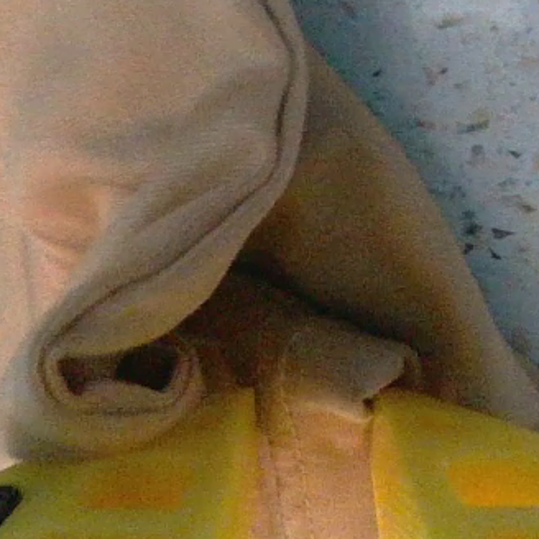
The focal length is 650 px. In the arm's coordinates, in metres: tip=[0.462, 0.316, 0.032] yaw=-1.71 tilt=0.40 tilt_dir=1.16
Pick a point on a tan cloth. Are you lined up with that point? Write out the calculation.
Tan cloth: pixel (43, 73)
Going straight down, the gripper lands at: (312, 418)
Error right in the picture ~ -0.047 m
Error up in the picture ~ 0.046 m
Picture right, in the arm's axes = (cos(yaw), sin(yaw)) = (cos(-1.71), sin(-1.71)) = (-0.139, -0.990)
Picture up, in the arm's axes = (-sin(yaw), cos(yaw)) = (0.990, -0.139)
Move = error right * picture right + error up * picture up = -0.047 * (-0.139, -0.990) + 0.046 * (0.990, -0.139) = (0.052, 0.040) m
Goal = tip + move = (0.462, 0.316) + (0.052, 0.040) = (0.514, 0.356) m
Distance to move = sqrt(0.052**2 + 0.040**2) = 0.066 m
Lined up (within 0.02 m)? 0.066 >= 0.02, so no
